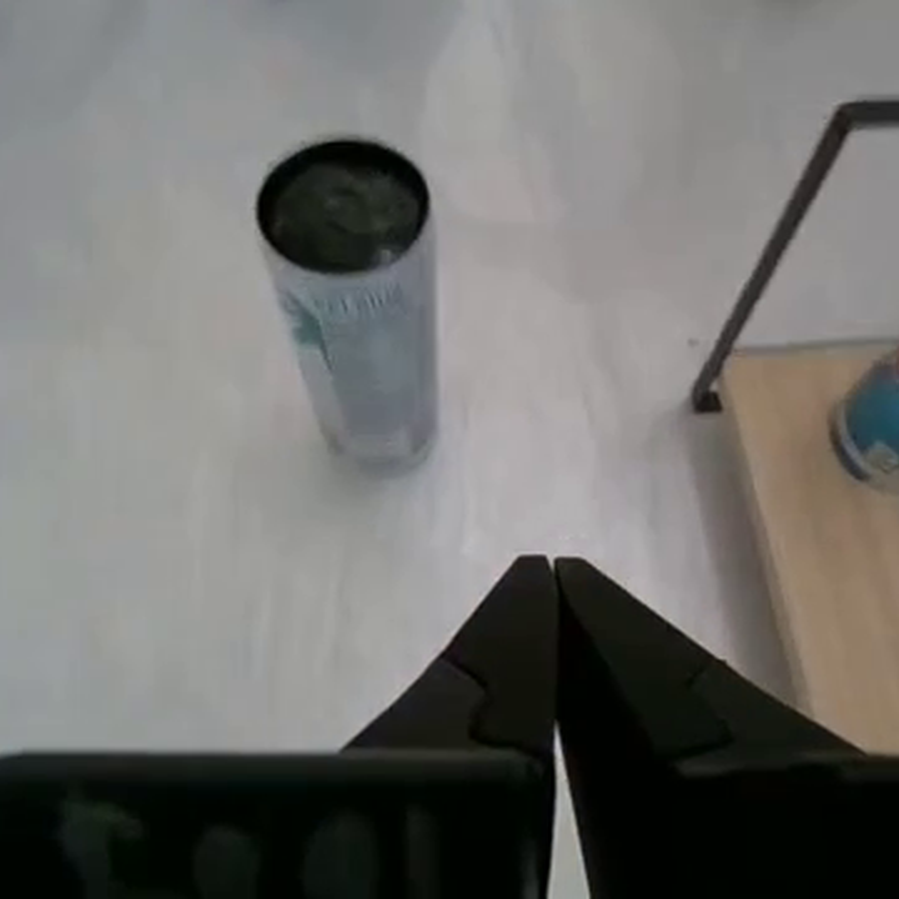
The estimated width of the can at (343, 201) is 5 cm.
The camera is separated from the can at (343, 201) by 26 cm.
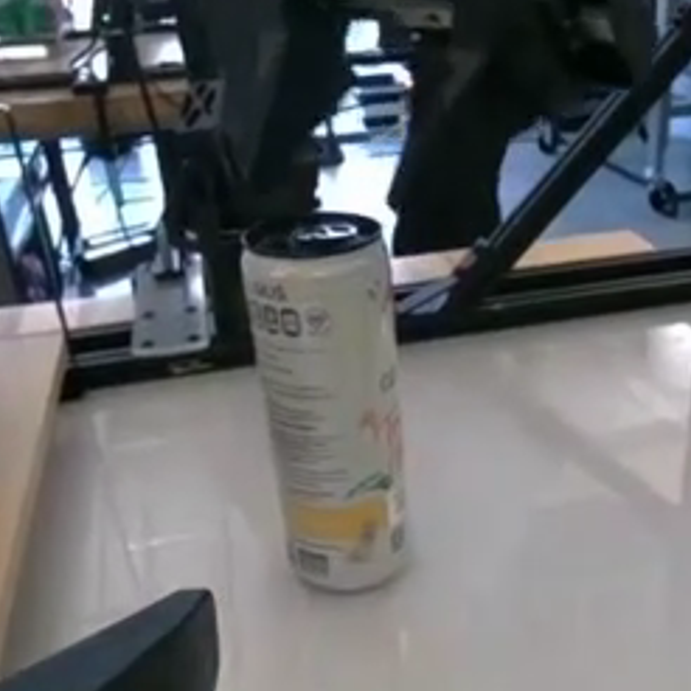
The estimated width of the white can at (318, 257) is 5 cm.
The camera is separated from the white can at (318, 257) by 34 cm.
